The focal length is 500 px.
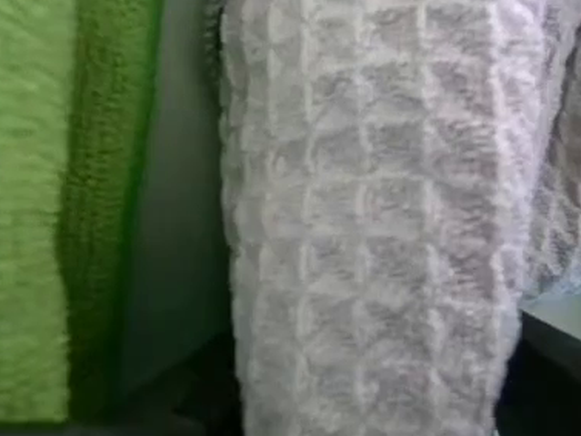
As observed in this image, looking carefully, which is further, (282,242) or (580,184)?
(580,184)

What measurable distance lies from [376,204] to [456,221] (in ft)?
0.03

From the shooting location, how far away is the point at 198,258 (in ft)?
0.30

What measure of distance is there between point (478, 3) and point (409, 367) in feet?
0.15

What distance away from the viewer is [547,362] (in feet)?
0.23

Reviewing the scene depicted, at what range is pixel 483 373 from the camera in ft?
0.20

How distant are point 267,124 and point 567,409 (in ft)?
0.18

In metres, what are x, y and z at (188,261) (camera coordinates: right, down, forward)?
(-0.018, 0.008, 0.092)

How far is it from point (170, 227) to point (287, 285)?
1.31 inches

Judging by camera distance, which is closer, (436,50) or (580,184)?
(436,50)

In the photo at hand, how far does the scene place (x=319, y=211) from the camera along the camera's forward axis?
0.06m

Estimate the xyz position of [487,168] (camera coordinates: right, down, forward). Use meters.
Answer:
(0.025, -0.006, 0.061)

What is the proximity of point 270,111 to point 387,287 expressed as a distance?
2.8 centimetres

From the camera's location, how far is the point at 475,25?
0.06m

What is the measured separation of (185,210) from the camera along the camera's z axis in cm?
9.1

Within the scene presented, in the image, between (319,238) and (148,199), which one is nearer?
(319,238)

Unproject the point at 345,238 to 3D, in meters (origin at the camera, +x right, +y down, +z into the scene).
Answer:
(0.007, 0.003, 0.063)

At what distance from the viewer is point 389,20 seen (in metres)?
0.06

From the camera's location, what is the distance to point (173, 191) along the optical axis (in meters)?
0.09

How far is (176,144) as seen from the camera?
8.8 cm
